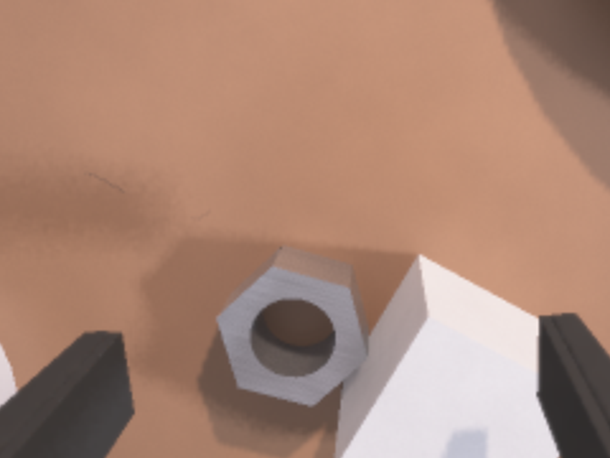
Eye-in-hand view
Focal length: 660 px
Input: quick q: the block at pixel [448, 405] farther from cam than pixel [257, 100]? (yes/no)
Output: no
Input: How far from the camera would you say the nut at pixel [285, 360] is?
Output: about 17.2 centimeters
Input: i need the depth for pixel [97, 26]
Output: about 16.4 centimeters
